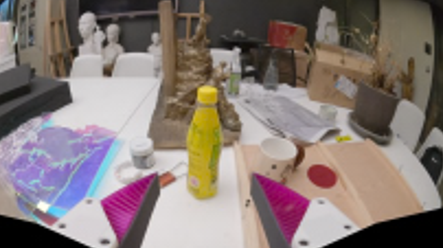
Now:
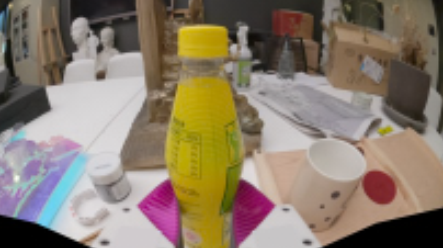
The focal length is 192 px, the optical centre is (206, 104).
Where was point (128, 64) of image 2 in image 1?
[135, 64]
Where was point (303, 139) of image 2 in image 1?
[270, 137]
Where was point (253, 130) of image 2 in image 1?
[234, 128]
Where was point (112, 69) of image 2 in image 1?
[120, 66]
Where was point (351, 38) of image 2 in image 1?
[330, 59]
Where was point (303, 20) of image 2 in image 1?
[297, 33]
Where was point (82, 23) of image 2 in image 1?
[90, 18]
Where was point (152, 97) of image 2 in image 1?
[168, 101]
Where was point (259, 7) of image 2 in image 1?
[257, 16]
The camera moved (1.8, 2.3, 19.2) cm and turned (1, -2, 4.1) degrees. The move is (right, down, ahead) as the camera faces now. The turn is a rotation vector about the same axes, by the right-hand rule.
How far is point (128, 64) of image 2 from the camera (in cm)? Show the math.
Same point in image 1: (135, 64)
Lens distortion: too large to triangulate
Depth by eye ≈ 128.3 cm
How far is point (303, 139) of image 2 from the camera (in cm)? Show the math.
Same point in image 1: (270, 137)
Lens distortion: too large to triangulate
Depth by eye ≈ 38.2 cm
